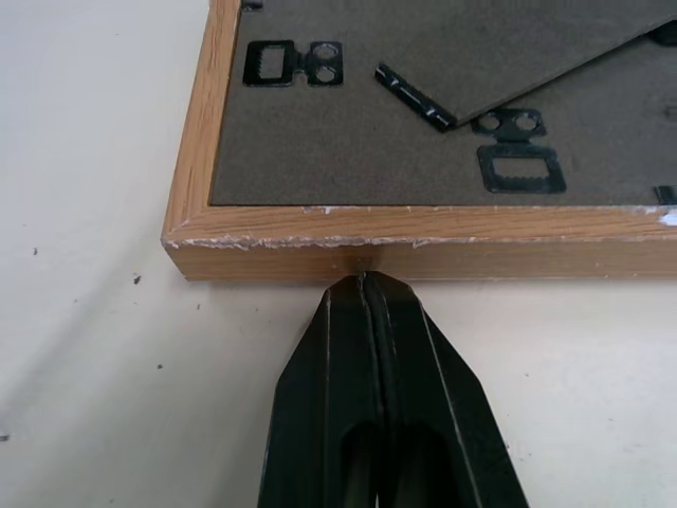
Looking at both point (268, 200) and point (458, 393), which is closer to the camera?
point (458, 393)

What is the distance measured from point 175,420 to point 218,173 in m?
0.057

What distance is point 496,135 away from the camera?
10.2 cm

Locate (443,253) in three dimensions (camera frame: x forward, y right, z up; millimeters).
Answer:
(89, 24, 0)

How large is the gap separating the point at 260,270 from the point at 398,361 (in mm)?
43

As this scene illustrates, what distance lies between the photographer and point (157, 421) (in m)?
0.092

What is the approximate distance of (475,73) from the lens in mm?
112

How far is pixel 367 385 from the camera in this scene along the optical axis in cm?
6.0

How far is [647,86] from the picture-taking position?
11.2cm

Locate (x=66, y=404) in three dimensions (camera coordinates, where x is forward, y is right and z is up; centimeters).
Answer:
(9.4, -6.1, -3.5)

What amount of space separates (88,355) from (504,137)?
11.4 cm

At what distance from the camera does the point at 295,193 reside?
0.308 ft

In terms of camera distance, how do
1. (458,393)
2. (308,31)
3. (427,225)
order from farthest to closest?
1. (308,31)
2. (427,225)
3. (458,393)

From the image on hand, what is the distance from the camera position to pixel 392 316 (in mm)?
70

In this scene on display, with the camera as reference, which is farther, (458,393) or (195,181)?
(195,181)

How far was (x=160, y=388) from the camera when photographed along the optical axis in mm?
96

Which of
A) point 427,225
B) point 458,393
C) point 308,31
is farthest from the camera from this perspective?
point 308,31

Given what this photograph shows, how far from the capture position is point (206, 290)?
107 millimetres

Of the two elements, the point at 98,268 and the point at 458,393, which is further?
the point at 98,268

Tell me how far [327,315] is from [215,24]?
9.9 centimetres

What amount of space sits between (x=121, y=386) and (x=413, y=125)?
0.094 metres

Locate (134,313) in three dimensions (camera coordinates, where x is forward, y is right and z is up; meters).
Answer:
(0.105, -0.050, -0.015)
